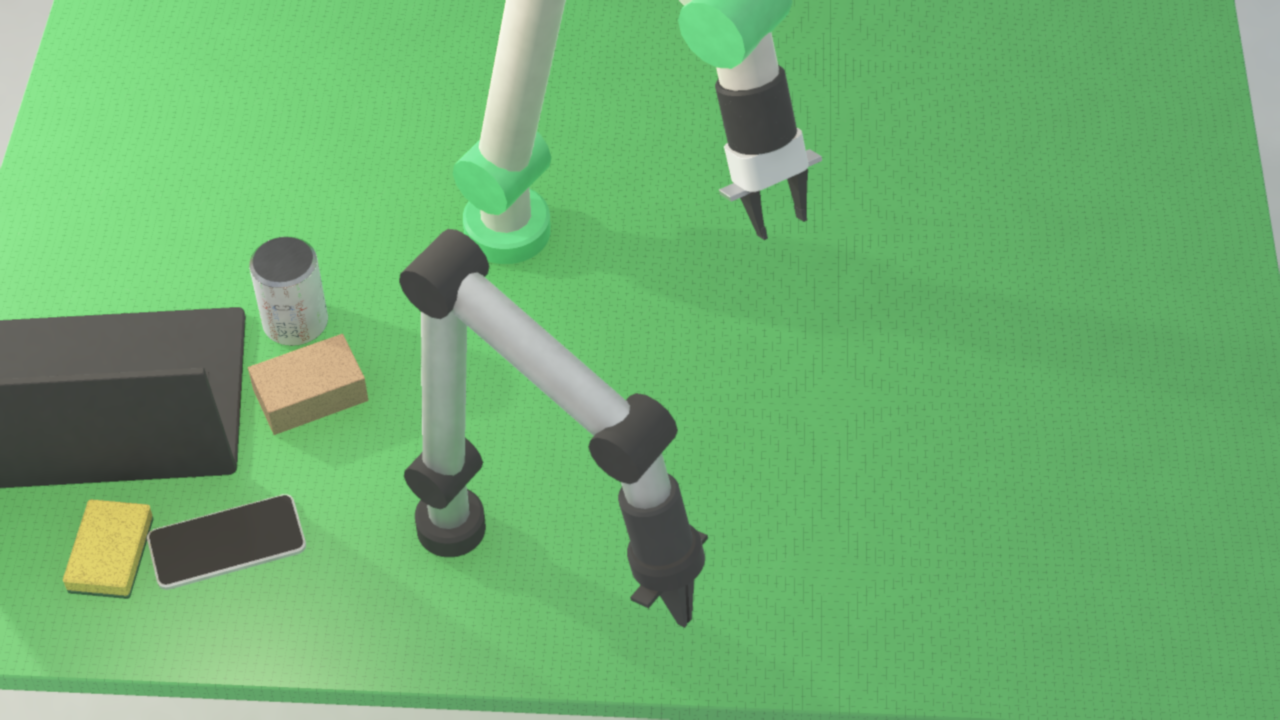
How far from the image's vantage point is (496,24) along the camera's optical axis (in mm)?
2792

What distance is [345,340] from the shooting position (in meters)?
2.423

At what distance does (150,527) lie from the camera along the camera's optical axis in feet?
7.607

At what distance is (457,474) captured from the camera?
2.207m

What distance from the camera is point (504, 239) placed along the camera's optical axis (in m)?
2.522

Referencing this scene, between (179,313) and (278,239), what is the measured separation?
159mm

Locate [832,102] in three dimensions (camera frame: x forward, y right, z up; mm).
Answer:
(2703, 237, 317)

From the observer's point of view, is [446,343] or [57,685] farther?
[57,685]

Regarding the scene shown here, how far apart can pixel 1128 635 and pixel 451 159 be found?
98.3 cm

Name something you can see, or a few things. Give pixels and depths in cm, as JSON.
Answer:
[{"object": "box", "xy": [308, 384], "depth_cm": 238.5}, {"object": "can", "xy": [289, 290], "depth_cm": 239.3}]

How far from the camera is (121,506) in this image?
90.89 inches

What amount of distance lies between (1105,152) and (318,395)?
991 mm

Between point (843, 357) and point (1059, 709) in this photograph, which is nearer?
point (1059, 709)

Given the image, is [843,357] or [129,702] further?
[129,702]

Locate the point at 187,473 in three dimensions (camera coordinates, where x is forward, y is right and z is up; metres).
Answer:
(2.352, -0.484, -0.121)

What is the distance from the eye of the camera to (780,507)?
2.334 m

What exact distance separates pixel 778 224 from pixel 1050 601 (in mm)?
580

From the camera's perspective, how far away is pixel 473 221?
254.0 cm
